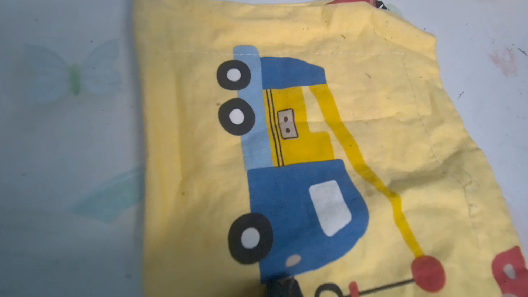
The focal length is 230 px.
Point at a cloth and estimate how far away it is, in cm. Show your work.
Pixel: (320, 174)
Edges: (146, 165), (488, 165)
Span in the image = 488 - 146 = 342 px
True span ~ 18.2 cm
Distance = focal length * true span / span in the image = 230 * 18.2 / 342 = 12.2 cm
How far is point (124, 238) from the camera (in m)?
0.094
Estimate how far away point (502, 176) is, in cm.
14.2
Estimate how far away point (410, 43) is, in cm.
15.7
